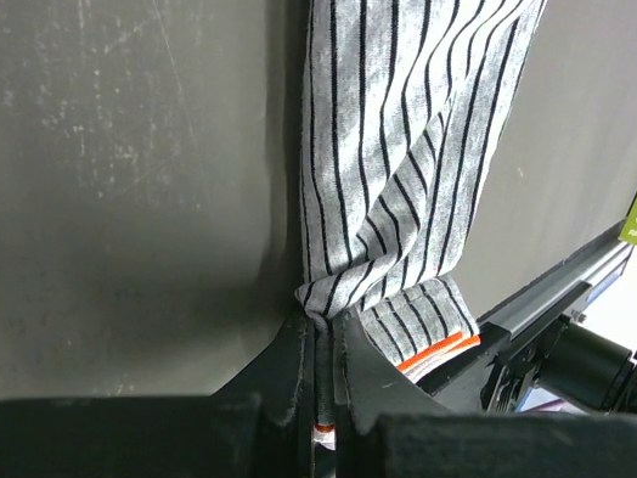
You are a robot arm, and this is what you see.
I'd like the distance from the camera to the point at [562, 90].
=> Estimated at 0.235 meters.
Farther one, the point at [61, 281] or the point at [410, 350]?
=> My answer is the point at [410, 350].
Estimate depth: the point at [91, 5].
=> 0.078 meters, roughly.
